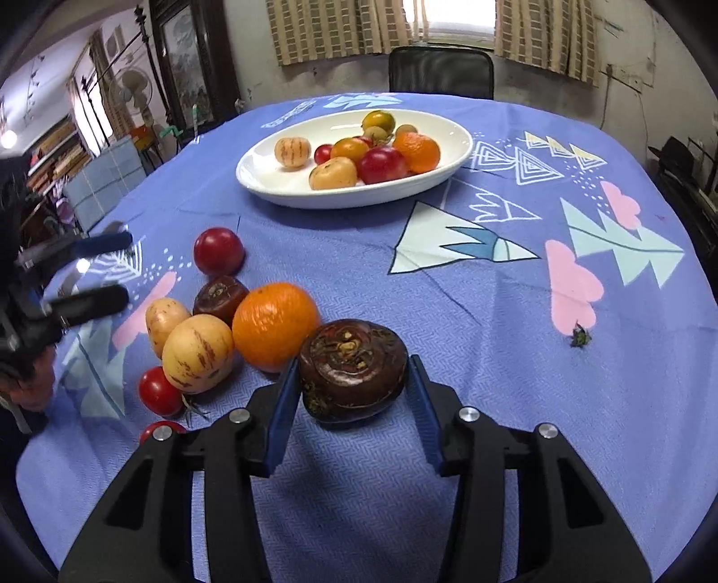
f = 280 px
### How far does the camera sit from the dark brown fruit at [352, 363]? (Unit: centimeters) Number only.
10.3

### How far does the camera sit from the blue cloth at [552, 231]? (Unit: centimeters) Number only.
18.2

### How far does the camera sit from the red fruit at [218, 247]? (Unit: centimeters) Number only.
18.1

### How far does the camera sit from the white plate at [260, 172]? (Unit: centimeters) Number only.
28.1

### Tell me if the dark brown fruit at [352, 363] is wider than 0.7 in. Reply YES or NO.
YES

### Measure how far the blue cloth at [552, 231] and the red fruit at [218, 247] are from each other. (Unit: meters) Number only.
0.262

